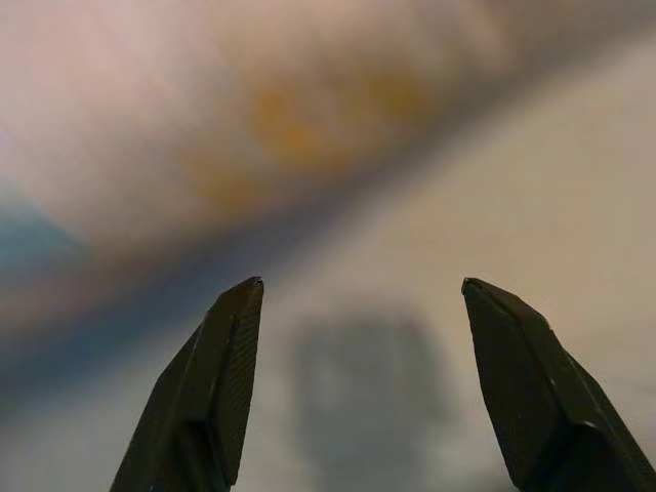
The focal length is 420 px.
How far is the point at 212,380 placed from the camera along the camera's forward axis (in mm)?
71

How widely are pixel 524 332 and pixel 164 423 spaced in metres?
0.068

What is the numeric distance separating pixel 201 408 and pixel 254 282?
0.135 ft

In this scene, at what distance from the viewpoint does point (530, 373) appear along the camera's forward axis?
0.251 ft

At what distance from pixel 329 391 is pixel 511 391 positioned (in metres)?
0.153

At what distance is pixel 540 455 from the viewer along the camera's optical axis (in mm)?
72

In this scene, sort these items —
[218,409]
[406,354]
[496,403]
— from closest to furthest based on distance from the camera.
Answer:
[218,409] → [496,403] → [406,354]

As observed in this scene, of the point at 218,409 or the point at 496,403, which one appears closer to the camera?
the point at 218,409

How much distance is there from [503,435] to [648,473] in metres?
0.028

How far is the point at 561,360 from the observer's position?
7.6 cm

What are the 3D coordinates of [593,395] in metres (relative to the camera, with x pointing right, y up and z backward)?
(0.046, -0.026, -0.070)

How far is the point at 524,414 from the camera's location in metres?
0.078

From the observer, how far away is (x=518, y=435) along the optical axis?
0.080 m

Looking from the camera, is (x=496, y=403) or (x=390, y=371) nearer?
(x=496, y=403)

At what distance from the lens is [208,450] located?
70 millimetres

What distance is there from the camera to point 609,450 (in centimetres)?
6.3

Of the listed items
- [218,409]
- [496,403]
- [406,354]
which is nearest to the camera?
[218,409]

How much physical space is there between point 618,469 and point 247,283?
0.078 metres

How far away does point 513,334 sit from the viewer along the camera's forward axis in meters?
0.084

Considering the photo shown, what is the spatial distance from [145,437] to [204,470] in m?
0.013

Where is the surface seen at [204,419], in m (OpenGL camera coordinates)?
(-0.019, -0.029, -0.066)

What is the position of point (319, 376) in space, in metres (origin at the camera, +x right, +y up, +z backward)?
(-0.004, -0.074, -0.225)

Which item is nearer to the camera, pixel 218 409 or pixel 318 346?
pixel 218 409
